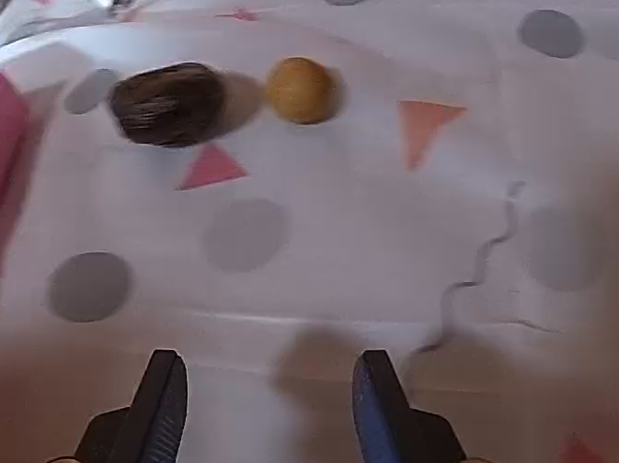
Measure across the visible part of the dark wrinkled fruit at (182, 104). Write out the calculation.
Actual span ≈ 4.2 cm
Edges: (117, 121), (223, 94)
Apparent span = √((223 − 117)² + (121 − 94)²) = 109 px
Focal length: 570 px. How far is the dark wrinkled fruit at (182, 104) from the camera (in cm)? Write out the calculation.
Depth = focal length × actual span / apparent span = 570 × 4.2 / 109 = 22.0 cm
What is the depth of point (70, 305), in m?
0.184
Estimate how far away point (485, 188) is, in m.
0.176
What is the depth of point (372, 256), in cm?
17.1
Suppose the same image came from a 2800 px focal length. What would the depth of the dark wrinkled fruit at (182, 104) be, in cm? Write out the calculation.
Depth = focal length × actual span / apparent span = 2800 × 4.2 / 109 = 107.9 cm
